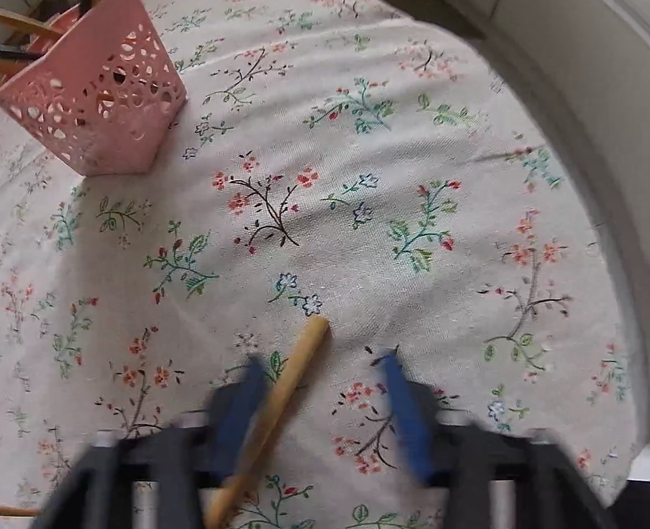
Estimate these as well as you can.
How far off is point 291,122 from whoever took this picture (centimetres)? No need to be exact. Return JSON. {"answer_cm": 16}
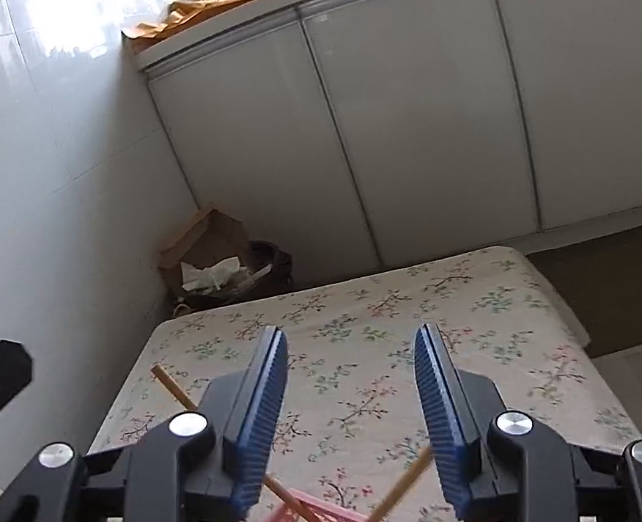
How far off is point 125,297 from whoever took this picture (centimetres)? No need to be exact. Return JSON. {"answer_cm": 80}
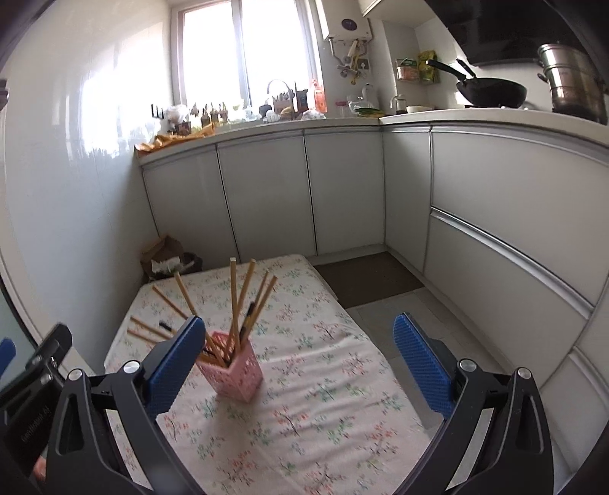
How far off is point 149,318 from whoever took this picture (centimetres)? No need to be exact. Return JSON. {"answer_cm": 53}
